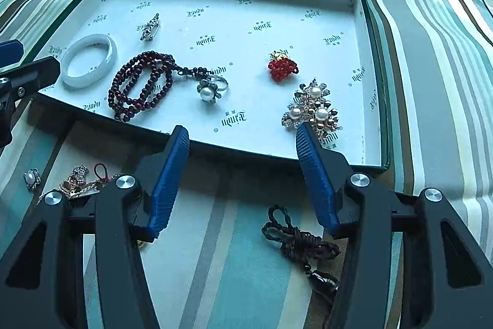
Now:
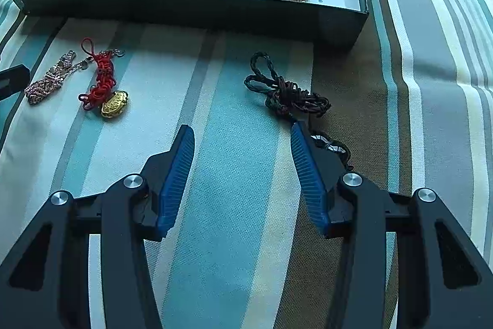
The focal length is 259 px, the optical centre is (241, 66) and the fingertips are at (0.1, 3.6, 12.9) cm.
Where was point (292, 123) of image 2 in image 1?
[303, 266]
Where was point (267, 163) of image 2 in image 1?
[279, 297]
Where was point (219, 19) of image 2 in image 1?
[237, 163]
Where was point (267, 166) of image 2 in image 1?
[279, 299]
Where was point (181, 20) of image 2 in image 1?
[198, 157]
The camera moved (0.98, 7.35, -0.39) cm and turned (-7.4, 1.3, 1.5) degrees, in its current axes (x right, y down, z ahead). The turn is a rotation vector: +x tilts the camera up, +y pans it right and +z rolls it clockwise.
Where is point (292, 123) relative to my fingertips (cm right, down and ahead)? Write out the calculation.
Same point in image 1: (303, 266)
Lens distortion: too large to triangulate
Depth ≈ 14.4 cm
Right of the camera = (x − centre x) × depth / focal length = (292 − 241) × 14.4 / 259 = 2.8 cm
Down from the camera = (y − centre y) × depth / focal length = (123 − 66) × 14.4 / 259 = 3.2 cm
Offset = (right, down, depth) − fingertips = (2.8, 3.2, 14.4) − (0.1, 3.6, 12.9) = (2.7, -0.4, 1.5) cm
Between the fingers? no
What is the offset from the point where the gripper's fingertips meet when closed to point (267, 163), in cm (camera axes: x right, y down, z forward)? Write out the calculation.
Same point in image 1: (279, 297)
Lens distortion: too large to triangulate
Depth ≈ 13.2 cm
Right of the camera ≈ 1.4 cm
Down from the camera ≈ 5.2 cm
Offset = (right, down, depth) − fingertips = (1.4, 5.2, 13.2) − (0.1, 3.6, 12.9) = (1.3, 1.6, 0.3) cm
Between the fingers? maybe
